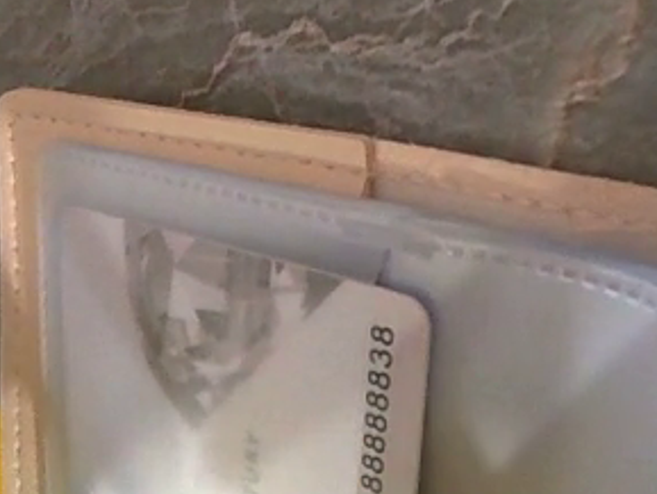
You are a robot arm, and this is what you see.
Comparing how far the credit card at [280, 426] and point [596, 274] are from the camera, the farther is the credit card at [280, 426].
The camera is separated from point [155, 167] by 0.107 metres.
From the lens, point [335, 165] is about 0.095 metres away.
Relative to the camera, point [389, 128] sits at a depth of 0.092 metres.
